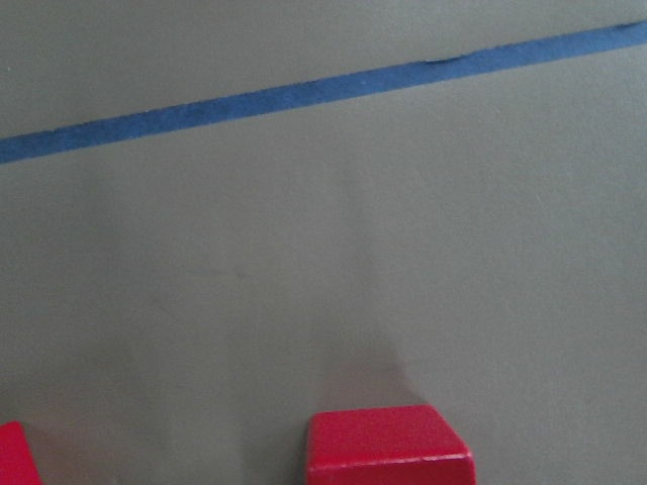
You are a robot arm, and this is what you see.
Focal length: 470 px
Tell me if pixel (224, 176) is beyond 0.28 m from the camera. no
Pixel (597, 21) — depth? roughly 0.198 m
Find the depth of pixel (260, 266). roughly 0.189 m
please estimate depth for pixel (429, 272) roughly 0.190 m
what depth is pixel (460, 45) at roughly 0.196 m
